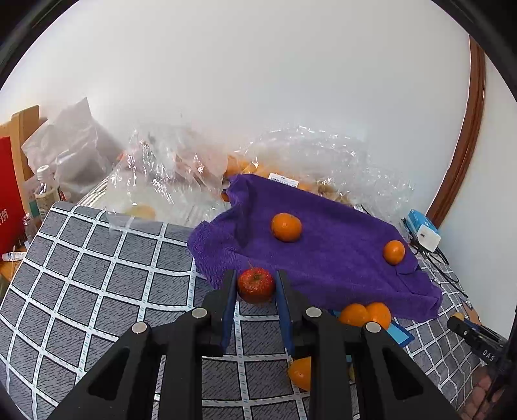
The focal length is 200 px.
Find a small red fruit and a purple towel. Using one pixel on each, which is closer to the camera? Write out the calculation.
Small red fruit: at (255, 283), depth ≈ 10.5 cm
Purple towel: at (336, 264), depth ≈ 25.2 cm
Comparison: 10.5 < 25.2
Closer to the camera: small red fruit
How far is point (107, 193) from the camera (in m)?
0.203
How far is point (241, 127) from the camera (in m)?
0.410
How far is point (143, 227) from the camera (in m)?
0.199
